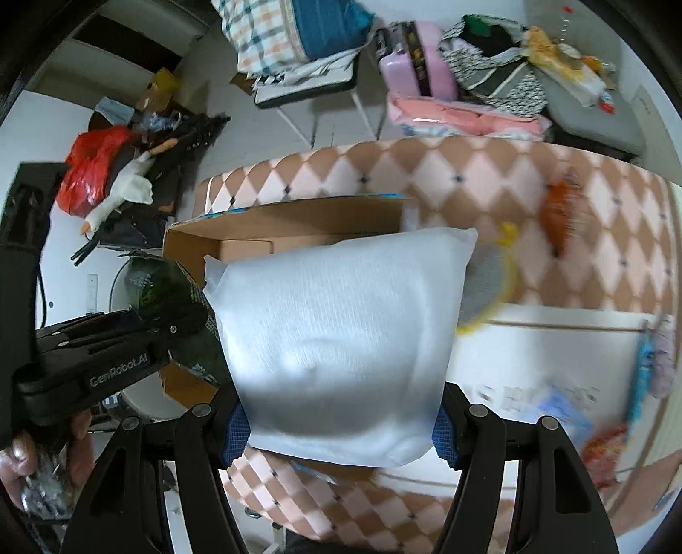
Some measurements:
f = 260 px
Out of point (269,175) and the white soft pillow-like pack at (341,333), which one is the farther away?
point (269,175)
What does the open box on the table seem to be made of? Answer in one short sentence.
The box seems to be made of brown cardboard.
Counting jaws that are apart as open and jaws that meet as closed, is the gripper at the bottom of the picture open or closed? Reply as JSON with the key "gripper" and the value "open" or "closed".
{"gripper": "open"}
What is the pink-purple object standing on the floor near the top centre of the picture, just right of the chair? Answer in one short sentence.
It looks like a suitcase.
